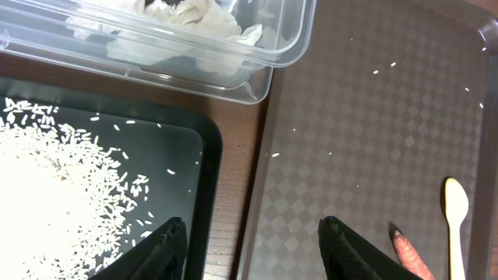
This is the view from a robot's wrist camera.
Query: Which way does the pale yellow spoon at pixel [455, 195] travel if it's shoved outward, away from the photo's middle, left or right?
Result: right
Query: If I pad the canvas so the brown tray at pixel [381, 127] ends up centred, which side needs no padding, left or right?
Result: left
